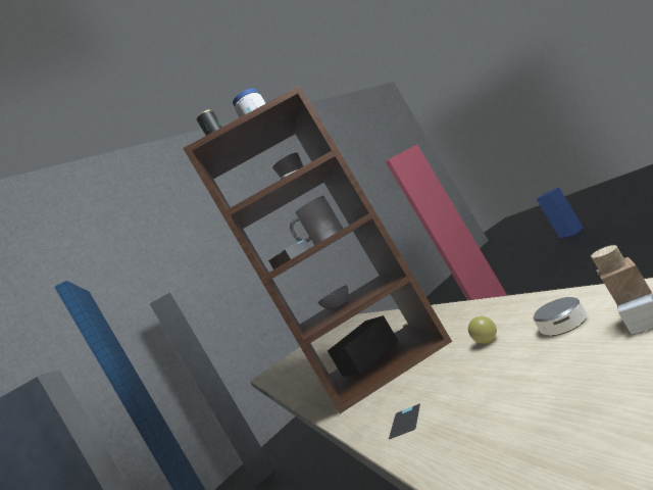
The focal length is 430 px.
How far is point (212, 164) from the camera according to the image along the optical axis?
117.4 centimetres

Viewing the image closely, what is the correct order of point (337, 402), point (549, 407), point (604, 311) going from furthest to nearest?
point (337, 402), point (604, 311), point (549, 407)

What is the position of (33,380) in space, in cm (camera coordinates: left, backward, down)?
(137.1, -203.3, 63.2)

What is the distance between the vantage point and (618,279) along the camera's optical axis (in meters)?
0.647

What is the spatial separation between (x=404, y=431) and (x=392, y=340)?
1.543ft

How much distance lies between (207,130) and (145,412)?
1.085 metres

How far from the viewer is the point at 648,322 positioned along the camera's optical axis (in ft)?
2.052

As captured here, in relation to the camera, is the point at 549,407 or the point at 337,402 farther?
the point at 337,402

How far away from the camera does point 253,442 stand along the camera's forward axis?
2.658m

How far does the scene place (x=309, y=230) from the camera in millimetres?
1127

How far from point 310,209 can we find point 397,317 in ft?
2.073

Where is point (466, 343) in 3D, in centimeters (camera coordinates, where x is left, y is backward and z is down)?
(-31.2, -96.6, 21.9)

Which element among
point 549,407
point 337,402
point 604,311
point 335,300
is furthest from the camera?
point 335,300

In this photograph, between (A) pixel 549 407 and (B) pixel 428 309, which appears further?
(B) pixel 428 309

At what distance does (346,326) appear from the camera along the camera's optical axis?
1.935m

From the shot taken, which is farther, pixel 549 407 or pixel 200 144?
pixel 200 144

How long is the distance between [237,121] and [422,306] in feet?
2.028

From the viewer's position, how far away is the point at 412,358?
1.020 m

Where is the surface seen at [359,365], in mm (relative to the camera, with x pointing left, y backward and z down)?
(-86, -1134, 315)

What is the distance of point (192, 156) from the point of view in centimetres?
99.8

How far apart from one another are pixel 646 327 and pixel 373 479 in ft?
5.485

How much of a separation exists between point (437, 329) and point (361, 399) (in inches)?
9.51

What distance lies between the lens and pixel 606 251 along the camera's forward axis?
664mm
